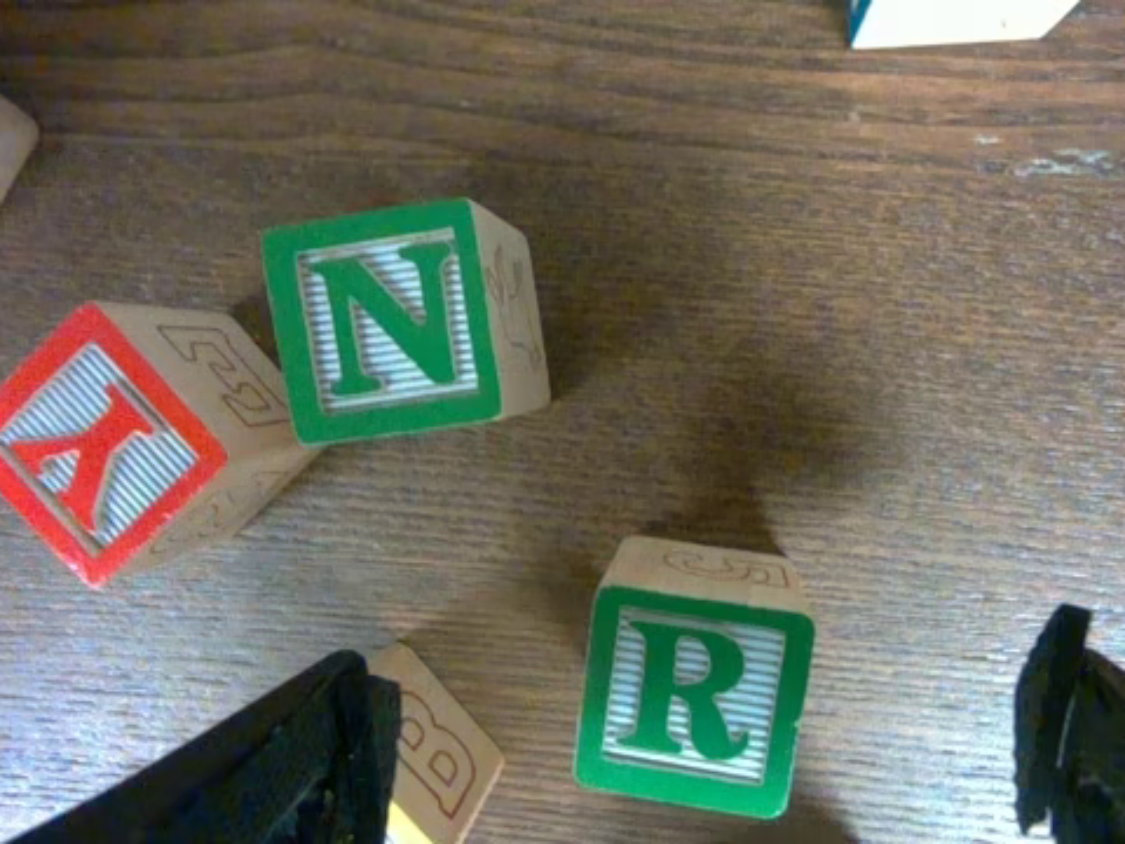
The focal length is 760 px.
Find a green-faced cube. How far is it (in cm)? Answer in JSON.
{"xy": [399, 282], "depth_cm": 10.2}
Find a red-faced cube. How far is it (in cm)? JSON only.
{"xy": [127, 437], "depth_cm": 10.6}
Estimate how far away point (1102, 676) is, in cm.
7.6
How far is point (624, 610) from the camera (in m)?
0.104
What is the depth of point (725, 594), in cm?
10.6
